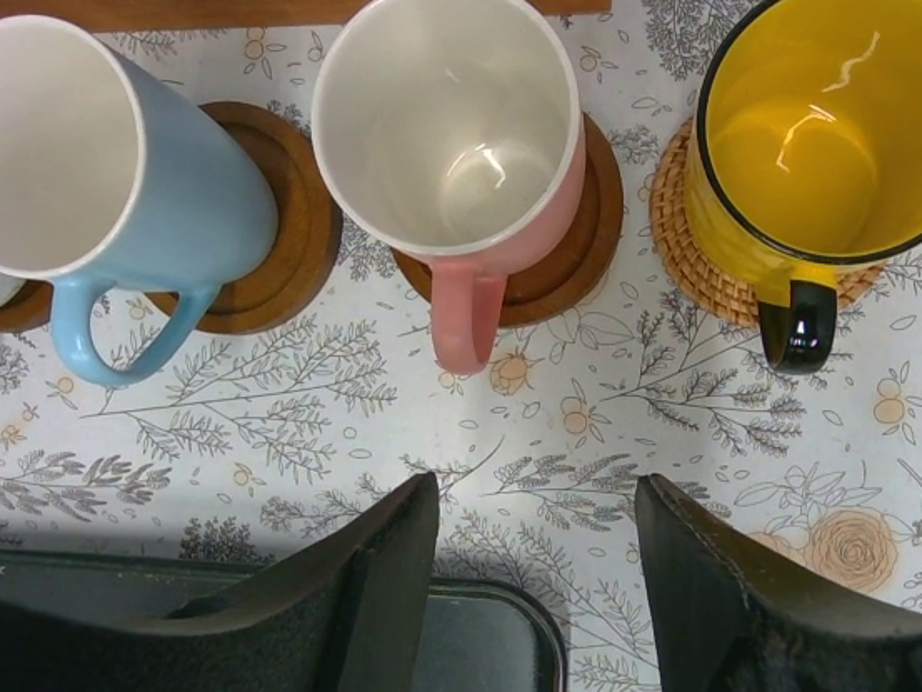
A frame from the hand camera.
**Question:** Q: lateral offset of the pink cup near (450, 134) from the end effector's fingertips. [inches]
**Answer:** 1.5 in left

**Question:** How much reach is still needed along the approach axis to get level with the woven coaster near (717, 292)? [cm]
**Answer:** 14.2 cm

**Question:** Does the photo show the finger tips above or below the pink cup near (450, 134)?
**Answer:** Below

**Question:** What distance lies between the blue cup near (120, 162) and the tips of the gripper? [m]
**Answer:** 0.242 m

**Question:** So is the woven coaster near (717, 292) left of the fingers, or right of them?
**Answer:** Right

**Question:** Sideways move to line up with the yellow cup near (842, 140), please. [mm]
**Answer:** 126 mm right

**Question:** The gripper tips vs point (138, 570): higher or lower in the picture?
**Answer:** Higher

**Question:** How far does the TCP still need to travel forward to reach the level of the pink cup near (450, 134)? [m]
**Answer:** 0.180 m

